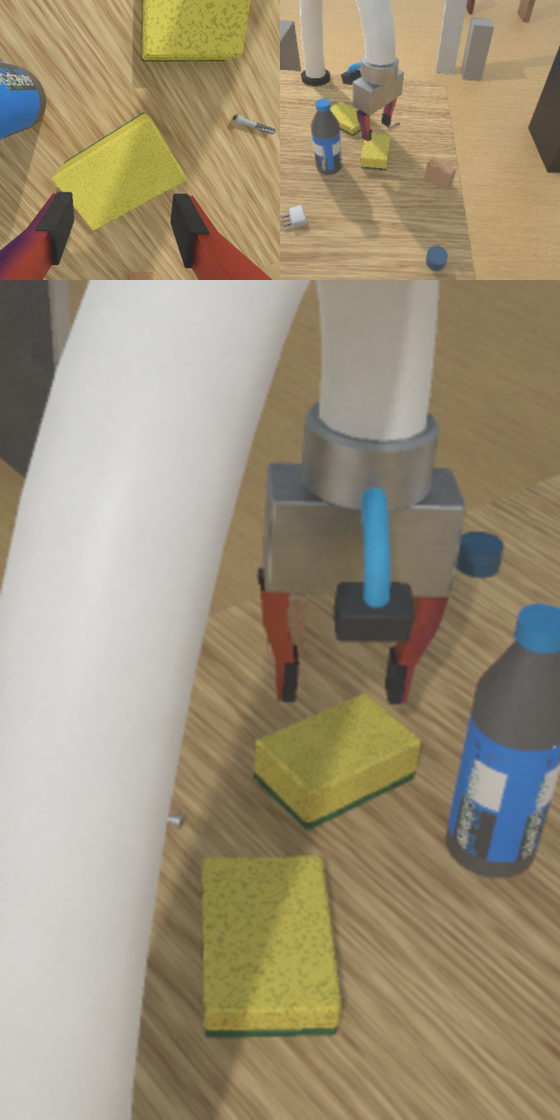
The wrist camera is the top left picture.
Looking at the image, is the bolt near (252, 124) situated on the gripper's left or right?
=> right
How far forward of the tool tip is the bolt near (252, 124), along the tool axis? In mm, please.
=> 73 mm
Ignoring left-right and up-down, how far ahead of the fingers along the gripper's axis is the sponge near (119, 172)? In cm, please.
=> 4.2 cm
